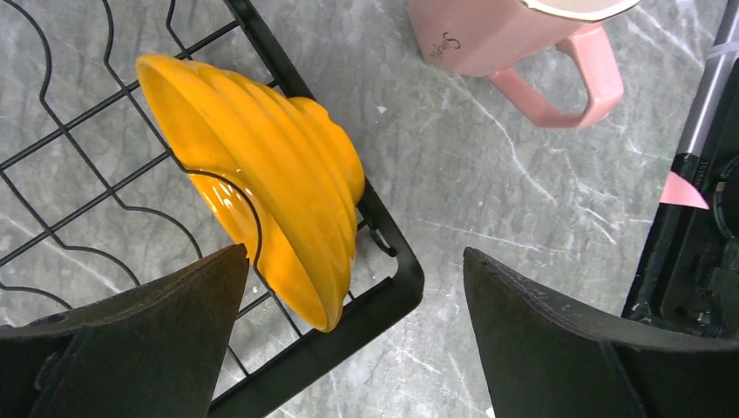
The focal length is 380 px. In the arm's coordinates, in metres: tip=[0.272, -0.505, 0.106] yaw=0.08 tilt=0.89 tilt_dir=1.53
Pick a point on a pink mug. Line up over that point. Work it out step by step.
Pink mug: at (478, 35)
Going straight down, the gripper lands at: (353, 255)
Gap right in the picture ≈ 0.054 m
Gap up in the picture ≈ 0.093 m
Picture right, in the arm's axes = (cos(yaw), sin(yaw)) = (cos(0.08), sin(0.08)) = (0.997, 0.080)
Picture up, in the arm's axes = (-sin(yaw), cos(yaw)) = (-0.080, 0.997)
Move = gap right × picture right + gap up × picture up = 0.054 × (0.997, 0.080) + 0.093 × (-0.080, 0.997) = (0.046, 0.097) m
New position = tip + move = (0.272, -0.505) + (0.046, 0.097) = (0.318, -0.408) m
Length of the move = √(0.046² + 0.097²) = 0.107 m
Lined up to begin with (within 0.02 m)? 0.107 ≥ 0.02, so no
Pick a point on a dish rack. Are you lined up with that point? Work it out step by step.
Dish rack: at (378, 306)
Going straight down, the gripper lands at: (353, 255)
Gap right in the picture ≈ 0.018 m
Gap up in the picture ≈ -0.033 m
Picture right, in the arm's axes = (cos(yaw), sin(yaw)) = (cos(0.08), sin(0.08)) = (0.997, 0.080)
Picture up, in the arm's axes = (-sin(yaw), cos(yaw)) = (-0.080, 0.997)
Move = gap right × picture right + gap up × picture up = 0.018 × (0.997, 0.080) + (-0.033) × (-0.080, 0.997) = (0.021, -0.031) m
New position = tip + move = (0.272, -0.505) + (0.021, -0.031) = (0.293, -0.536) m
Length of the move = √(0.021² + (-0.031)²) = 0.037 m
Lined up (within 0.02 m)? 0.037 ≥ 0.02, so no
